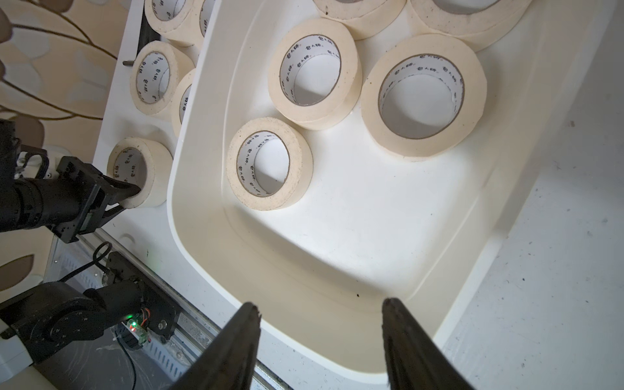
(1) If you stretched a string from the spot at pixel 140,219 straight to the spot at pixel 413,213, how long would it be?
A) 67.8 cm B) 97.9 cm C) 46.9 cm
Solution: C
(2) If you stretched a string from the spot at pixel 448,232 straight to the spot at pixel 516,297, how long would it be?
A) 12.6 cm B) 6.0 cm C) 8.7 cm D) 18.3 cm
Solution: C
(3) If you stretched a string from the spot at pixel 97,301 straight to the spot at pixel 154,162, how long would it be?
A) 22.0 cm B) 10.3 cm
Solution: A
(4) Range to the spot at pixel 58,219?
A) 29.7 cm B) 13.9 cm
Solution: A
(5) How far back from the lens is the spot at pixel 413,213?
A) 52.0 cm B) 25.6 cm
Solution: B
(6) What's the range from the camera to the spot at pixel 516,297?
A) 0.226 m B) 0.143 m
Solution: A
